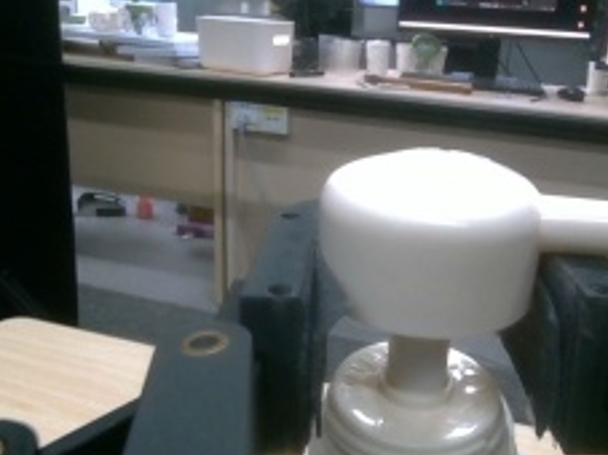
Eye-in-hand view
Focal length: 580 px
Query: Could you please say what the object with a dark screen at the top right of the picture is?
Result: A computer monitor
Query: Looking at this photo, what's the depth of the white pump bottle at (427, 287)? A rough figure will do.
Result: 8 centimeters.
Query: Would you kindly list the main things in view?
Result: White pump bottle, dark gripper, desk, monitor, white box, cups
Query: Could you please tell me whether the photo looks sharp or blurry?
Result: Somewhat blurry and grainy
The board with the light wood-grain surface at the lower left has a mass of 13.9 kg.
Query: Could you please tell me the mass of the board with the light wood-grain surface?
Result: 13.9 kg
